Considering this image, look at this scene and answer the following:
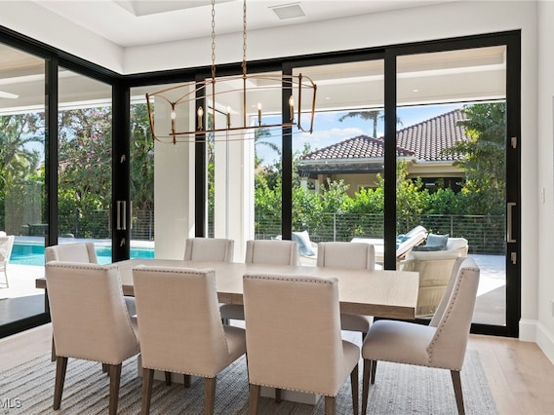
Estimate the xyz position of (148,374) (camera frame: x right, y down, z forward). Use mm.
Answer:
(-662, 862, 2362)

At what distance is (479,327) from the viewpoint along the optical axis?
4109 mm

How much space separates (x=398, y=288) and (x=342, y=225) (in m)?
1.98

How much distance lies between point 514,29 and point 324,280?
3241mm

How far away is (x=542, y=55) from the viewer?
372cm

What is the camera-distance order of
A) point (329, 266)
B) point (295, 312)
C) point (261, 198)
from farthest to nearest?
point (261, 198) → point (329, 266) → point (295, 312)

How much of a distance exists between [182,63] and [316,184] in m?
1.98

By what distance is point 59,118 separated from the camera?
14.9 ft

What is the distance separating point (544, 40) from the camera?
3.66 m

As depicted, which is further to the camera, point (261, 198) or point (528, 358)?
point (261, 198)

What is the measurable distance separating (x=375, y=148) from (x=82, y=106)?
3.08m

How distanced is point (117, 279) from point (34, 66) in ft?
9.44

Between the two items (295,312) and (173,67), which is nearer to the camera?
(295,312)

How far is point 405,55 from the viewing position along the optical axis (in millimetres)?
4283

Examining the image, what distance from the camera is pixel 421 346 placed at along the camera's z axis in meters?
2.40

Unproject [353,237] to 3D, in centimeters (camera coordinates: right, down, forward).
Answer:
(74, 29, 450)

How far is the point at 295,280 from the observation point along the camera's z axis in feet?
6.53

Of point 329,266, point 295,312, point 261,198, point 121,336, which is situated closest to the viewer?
point 295,312

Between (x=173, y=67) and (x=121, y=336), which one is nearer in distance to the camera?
(x=121, y=336)

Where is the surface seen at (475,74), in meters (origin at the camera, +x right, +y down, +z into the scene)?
(1.75, -1.17, 4.11)

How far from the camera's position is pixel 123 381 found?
9.77ft

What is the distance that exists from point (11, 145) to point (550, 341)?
15.2 ft

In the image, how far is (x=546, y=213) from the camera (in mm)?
3648
